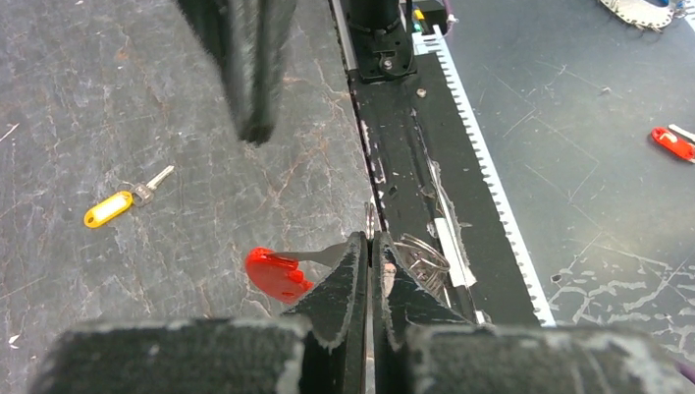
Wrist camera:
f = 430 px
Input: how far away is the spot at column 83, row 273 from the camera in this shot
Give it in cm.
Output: 40.4 cm.
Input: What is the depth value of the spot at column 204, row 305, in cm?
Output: 38.7 cm.
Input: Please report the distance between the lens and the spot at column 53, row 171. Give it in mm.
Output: 457 mm.
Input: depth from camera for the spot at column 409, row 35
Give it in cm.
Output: 51.4 cm.
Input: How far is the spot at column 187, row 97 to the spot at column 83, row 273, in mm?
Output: 215 mm.
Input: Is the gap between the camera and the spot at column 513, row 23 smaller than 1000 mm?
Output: Yes.
